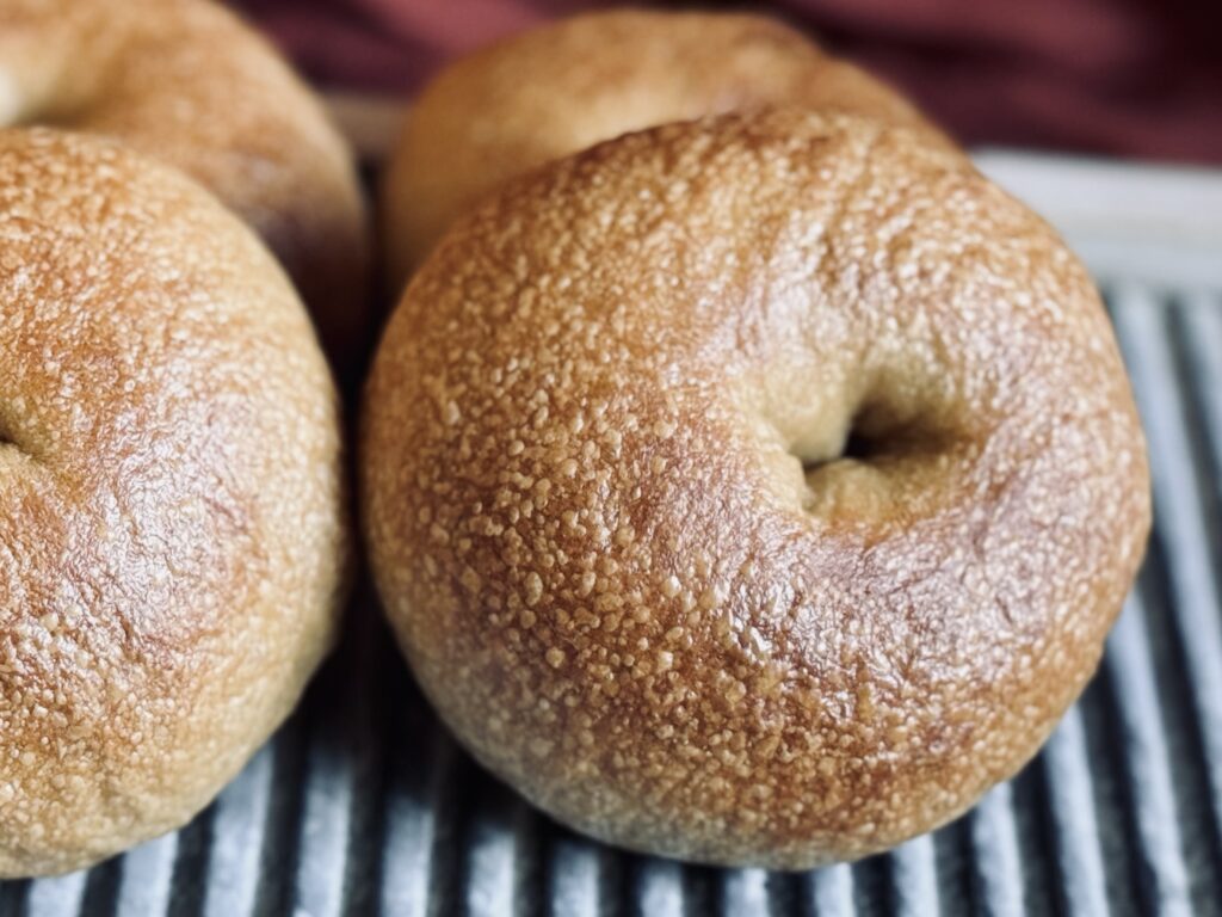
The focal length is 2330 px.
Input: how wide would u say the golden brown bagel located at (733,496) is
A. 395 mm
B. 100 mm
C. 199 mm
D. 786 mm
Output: B
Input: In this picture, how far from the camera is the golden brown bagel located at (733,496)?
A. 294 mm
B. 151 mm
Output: A
